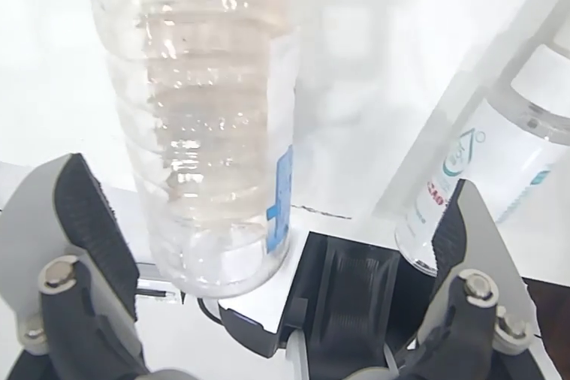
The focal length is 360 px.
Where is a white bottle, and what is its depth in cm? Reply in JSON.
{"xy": [526, 125], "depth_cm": 13.4}
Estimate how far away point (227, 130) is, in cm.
11.0
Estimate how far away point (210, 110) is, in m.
0.104
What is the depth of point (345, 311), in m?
0.771
